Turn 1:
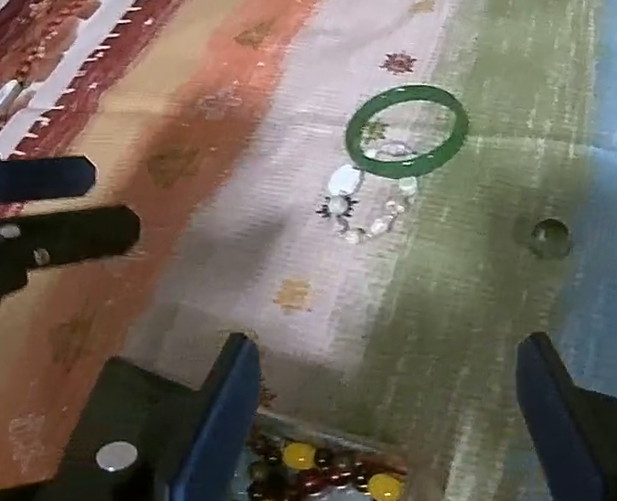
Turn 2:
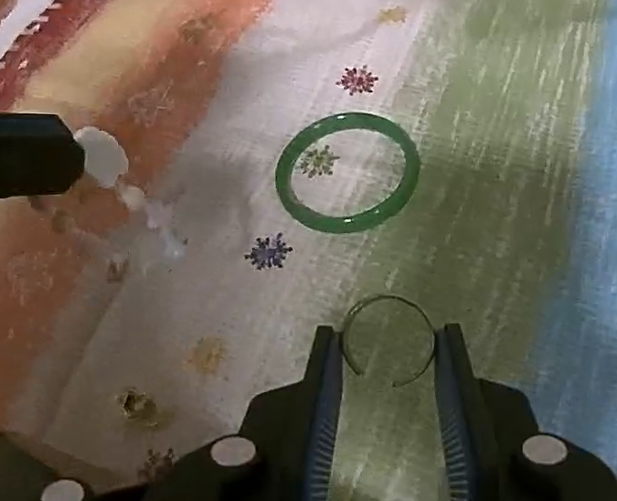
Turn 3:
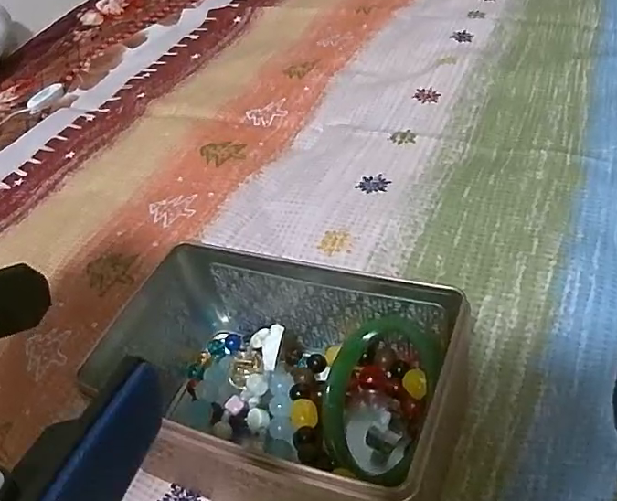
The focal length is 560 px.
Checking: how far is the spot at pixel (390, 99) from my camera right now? 45.2 centimetres
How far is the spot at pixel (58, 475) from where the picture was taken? 7.5 centimetres
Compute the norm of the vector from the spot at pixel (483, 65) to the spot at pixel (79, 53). 54.2 centimetres
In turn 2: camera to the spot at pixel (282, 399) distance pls 10.0 centimetres
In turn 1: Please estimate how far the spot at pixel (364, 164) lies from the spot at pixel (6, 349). 27.5 centimetres
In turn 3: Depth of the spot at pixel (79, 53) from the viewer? 69.9 centimetres
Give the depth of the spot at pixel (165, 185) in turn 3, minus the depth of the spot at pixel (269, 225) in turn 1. 9.6 centimetres
